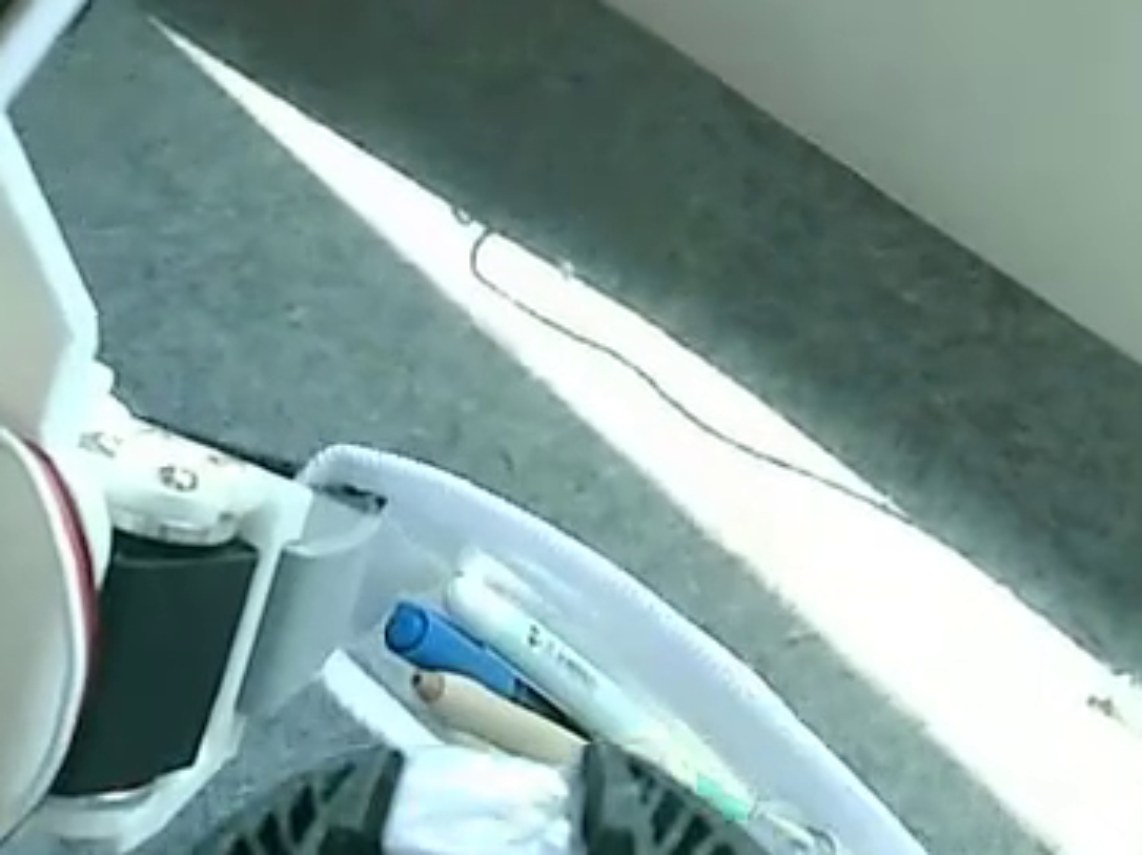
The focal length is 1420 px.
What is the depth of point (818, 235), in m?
0.554
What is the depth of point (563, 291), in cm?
52.9
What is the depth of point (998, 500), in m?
0.487
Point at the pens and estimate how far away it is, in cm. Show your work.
Location: (474, 660)
Edge pixels: (388, 615), (554, 719)
Span in pixels = √((554 − 388)² + (719 − 615)²) = 196 px
True span ≈ 4.2 cm
Depth = focal length × true span / span in pixels = 1420 × 4.2 / 196 = 30.4 cm
